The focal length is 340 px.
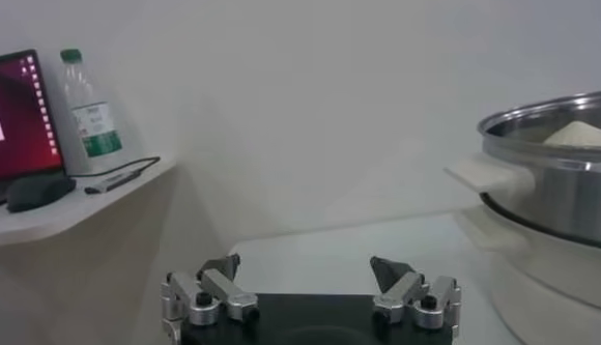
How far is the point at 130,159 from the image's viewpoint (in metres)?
0.72

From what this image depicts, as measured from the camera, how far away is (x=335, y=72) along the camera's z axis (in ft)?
2.10

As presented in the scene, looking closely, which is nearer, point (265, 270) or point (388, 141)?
point (265, 270)

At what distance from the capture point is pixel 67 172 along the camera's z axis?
0.75 meters

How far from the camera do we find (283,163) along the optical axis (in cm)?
69.4

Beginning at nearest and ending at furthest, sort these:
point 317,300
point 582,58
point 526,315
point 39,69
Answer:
point 317,300
point 526,315
point 582,58
point 39,69

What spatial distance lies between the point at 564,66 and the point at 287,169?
1.716ft

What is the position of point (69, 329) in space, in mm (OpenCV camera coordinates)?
(-620, 423, 887)

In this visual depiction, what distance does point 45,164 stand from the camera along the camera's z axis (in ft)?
2.35

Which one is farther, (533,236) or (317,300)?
(533,236)

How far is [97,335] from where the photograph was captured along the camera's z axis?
2.884ft

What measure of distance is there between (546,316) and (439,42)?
0.47 m

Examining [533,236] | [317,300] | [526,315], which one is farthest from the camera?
[526,315]

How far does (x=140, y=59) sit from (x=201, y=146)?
20.8 cm

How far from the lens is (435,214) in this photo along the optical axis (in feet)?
2.21

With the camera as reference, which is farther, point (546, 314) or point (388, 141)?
point (388, 141)

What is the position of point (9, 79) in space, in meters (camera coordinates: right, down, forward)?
(-0.600, -0.192, 0.687)

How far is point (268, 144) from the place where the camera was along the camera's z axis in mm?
687

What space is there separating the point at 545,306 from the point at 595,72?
0.50 meters

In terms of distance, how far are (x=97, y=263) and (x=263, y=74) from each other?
616 millimetres

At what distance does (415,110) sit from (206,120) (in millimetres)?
407

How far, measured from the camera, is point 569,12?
57.5cm

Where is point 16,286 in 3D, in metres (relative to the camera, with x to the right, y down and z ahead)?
(-0.752, 0.300, 0.870)
